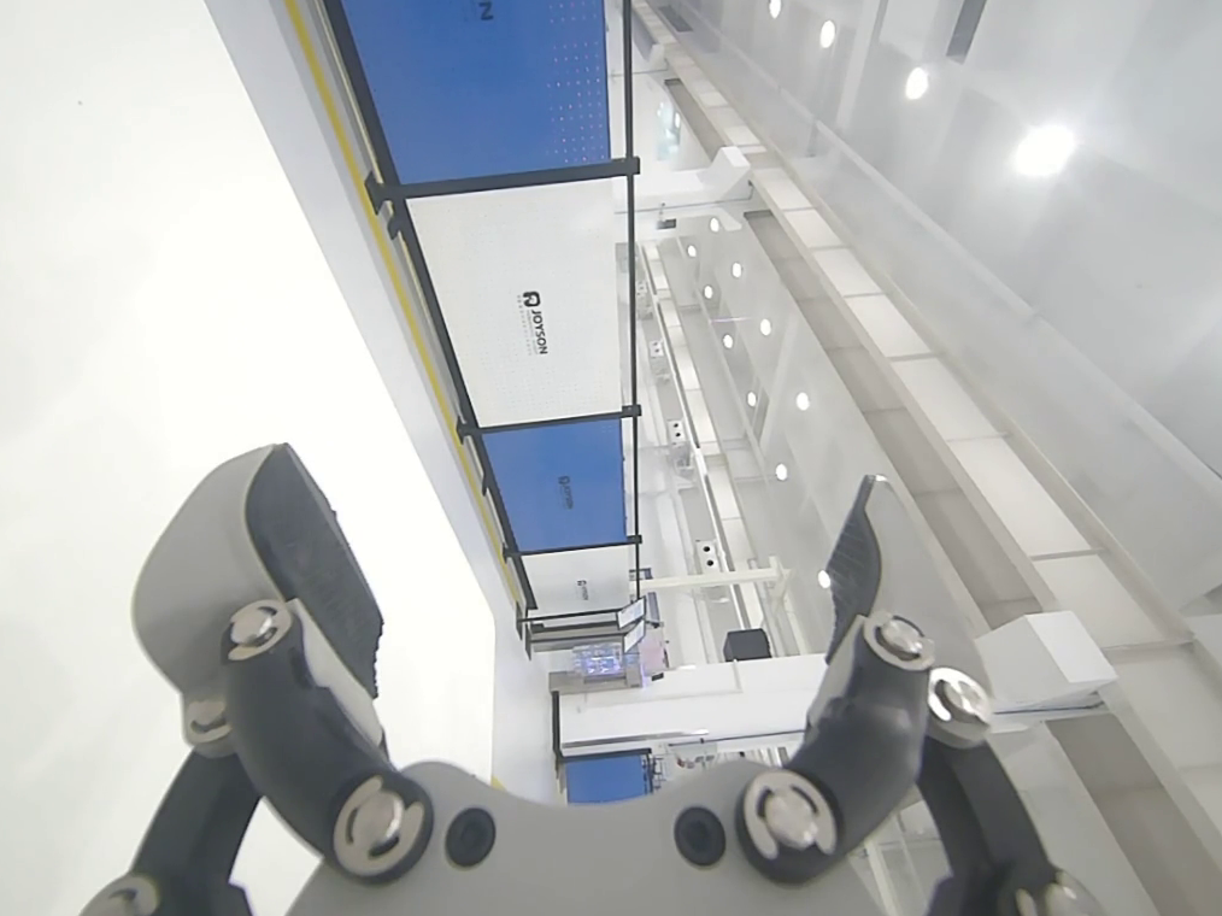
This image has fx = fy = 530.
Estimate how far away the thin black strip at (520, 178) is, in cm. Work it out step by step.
True span ≈ 93.8 cm
Edges: (381, 195), (639, 165)
Apparent span = √((639 - 381)² + (195 - 165)²) = 260 px
Depth = focal length × true span / apparent span = 530 × 93.8 / 260 = 191.2 cm
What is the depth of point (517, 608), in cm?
314.0
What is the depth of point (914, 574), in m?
0.093
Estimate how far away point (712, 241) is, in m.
6.972
